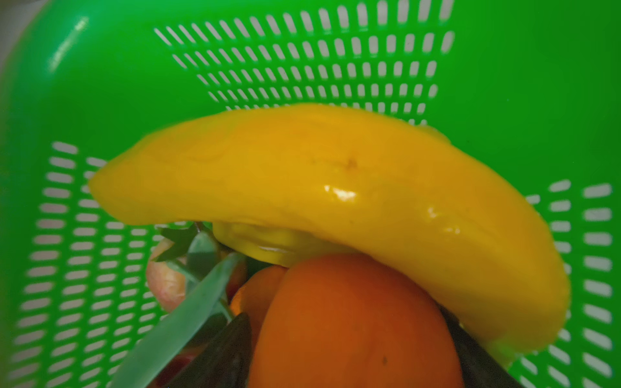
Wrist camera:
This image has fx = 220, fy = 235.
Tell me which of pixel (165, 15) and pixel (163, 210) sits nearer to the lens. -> Pixel (163, 210).
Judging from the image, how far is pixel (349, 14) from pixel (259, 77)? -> 0.057 meters.
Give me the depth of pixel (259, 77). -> 0.122 meters.
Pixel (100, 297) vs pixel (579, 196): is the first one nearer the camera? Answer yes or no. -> No.
